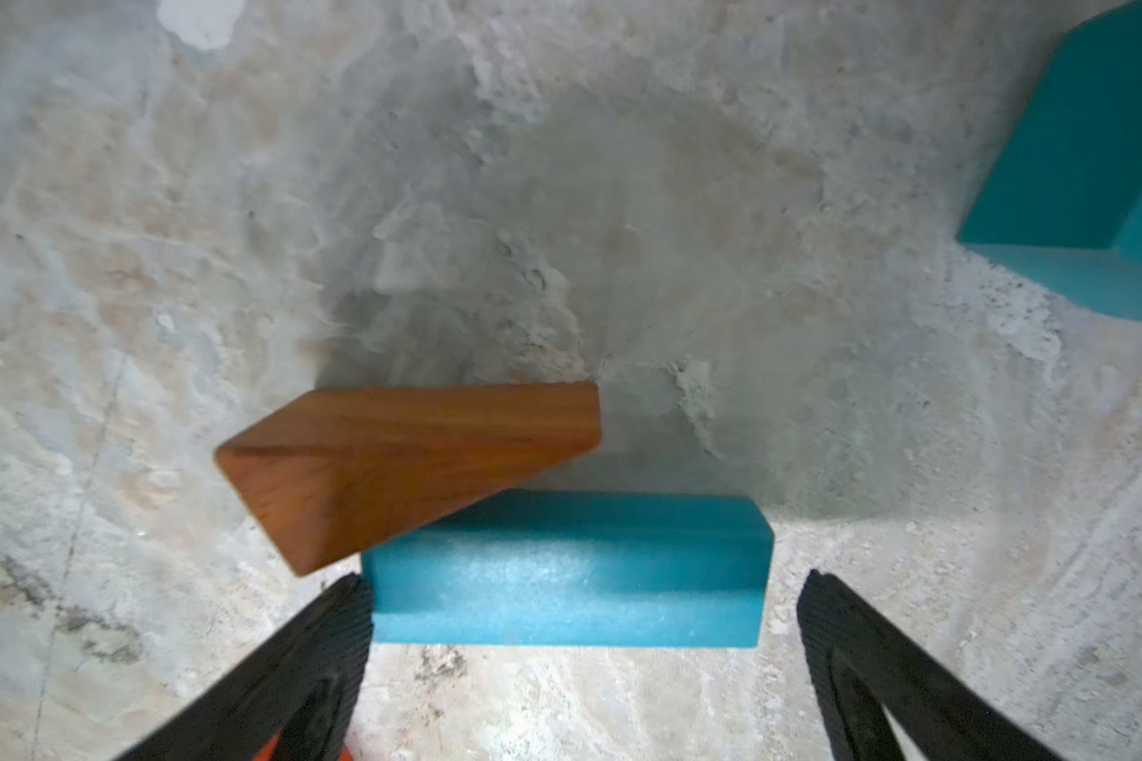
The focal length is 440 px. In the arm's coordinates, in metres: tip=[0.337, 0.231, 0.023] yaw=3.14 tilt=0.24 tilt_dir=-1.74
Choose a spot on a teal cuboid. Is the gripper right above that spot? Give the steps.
Teal cuboid: pixel (568, 566)
Spot straight below the gripper: (586, 615)
Gap right in the image ≈ -0.004 m
Gap up in the image ≈ 0.012 m
Image right, in the arm's axes = (cos(yaw), sin(yaw)) = (cos(3.14), sin(3.14)) = (-1.000, 0.002)
Image up, in the arm's axes = (-sin(yaw), cos(yaw)) = (-0.002, -1.000)
Move = gap right · image right + gap up · image up = -0.004 · (-1.000, 0.002) + 0.012 · (-0.002, -1.000) = (0.004, -0.012) m
New position = tip + move = (0.337, 0.231) + (0.004, -0.012) = (0.341, 0.219) m
Length of the move = √(0.004² + (-0.012)²) = 0.013 m
Lined up (within 0.02 m)? 0.013 < 0.02, so yes
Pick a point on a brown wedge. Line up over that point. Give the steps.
Brown wedge: pixel (407, 462)
Spot straight below the gripper: (586, 615)
Gap right in the image ≈ -0.031 m
Gap up in the image ≈ 0.038 m
Image right, in the arm's axes = (cos(yaw), sin(yaw)) = (cos(3.14), sin(3.14)) = (-1.000, 0.002)
Image up, in the arm's axes = (-sin(yaw), cos(yaw)) = (-0.002, -1.000)
Move = gap right · image right + gap up · image up = -0.031 · (-1.000, 0.002) + 0.038 · (-0.002, -1.000) = (0.031, -0.038) m
New position = tip + move = (0.337, 0.231) + (0.031, -0.038) = (0.368, 0.193) m
Length of the move = √(0.031² + (-0.038)²) = 0.049 m
Lined up already (within 0.02 m)? 0.049 ≥ 0.02, so no
